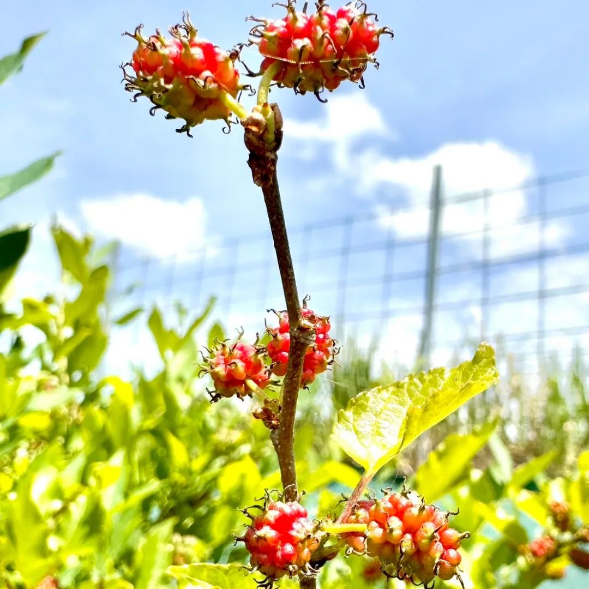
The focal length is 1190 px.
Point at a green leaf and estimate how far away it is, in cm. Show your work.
Location: (409, 409)
Edges: (340, 446), (494, 361)
Size in pixels = sqrt((494 - 340)^2 + (446 - 361)^2) = 176 px
Real size: about 2.9 cm
Distance from the camera = focal length * real size / size in pixels = 1190 * 2.9 / 176 = 19.6 cm
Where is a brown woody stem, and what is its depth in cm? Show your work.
Location: (302, 336)
Edges: (266, 103), (306, 580)
Size in pixels = sqrt((306 - 266)^2 + (580 - 103)^2) = 479 px
Real size: about 6.3 cm
Distance from the camera = focal length * real size / size in pixels = 1190 * 6.3 / 479 = 15.7 cm
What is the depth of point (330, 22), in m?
0.165
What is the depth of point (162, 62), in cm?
16.1
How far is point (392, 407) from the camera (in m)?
0.196
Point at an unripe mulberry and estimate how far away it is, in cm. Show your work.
Location: (183, 75)
Edges: (127, 34), (231, 100)
Size in pixels = sqrt((231 - 127)^2 + (100 - 34)^2) = 123 px
Real size: about 1.7 cm
Distance from the camera = focal length * real size / size in pixels = 1190 * 1.7 / 123 = 16.4 cm
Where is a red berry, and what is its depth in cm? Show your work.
Location: (406, 537)
Edges: (352, 511), (459, 562)
Size in pixels = sqrt((459 - 352)^2 + (562 - 511)^2) = 119 px
Real size: about 1.6 cm
Distance from the camera = focal length * real size / size in pixels = 1190 * 1.6 / 119 = 16.0 cm
